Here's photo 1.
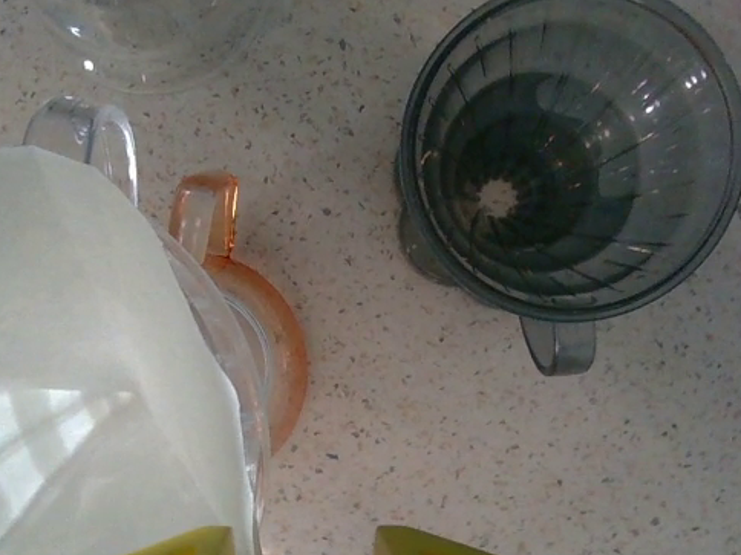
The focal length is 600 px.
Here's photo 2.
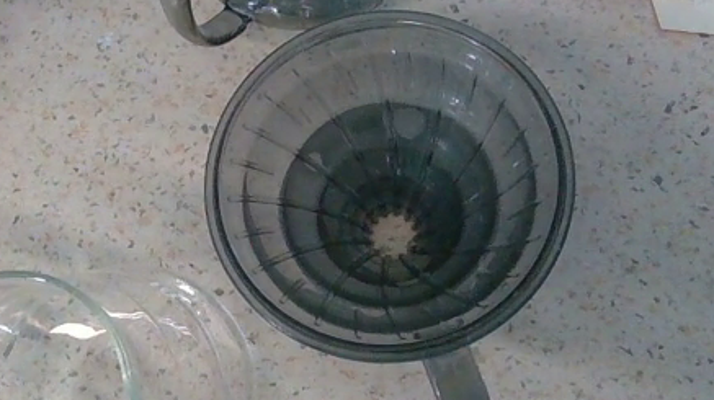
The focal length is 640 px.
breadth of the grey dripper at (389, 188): 10.5 centimeters
